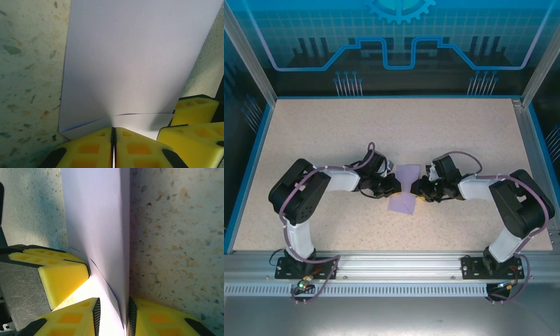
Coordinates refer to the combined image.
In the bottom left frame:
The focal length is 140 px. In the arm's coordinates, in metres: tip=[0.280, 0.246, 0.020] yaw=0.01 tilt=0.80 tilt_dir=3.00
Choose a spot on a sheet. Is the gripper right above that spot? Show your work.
Sheet: pixel (94, 220)
Going straight down, the gripper lands at: (120, 300)
Error right in the image ≈ -0.027 m
Error up in the image ≈ 0.053 m
Image right, in the arm's axes = (cos(yaw), sin(yaw)) = (cos(0.01), sin(0.01)) = (1.000, 0.010)
Image up, in the arm's axes = (-sin(yaw), cos(yaw)) = (-0.010, 1.000)
Move = error right × image right + error up × image up = -0.027 × (1.000, 0.010) + 0.053 × (-0.010, 1.000) = (-0.028, 0.053) m
New position = tip + move = (0.280, 0.246) + (-0.028, 0.053) = (0.252, 0.299) m
Length of the move = √((-0.028)² + 0.053²) = 0.060 m
Lined up (within 0.02 m)? 0.060 ≥ 0.02, so no
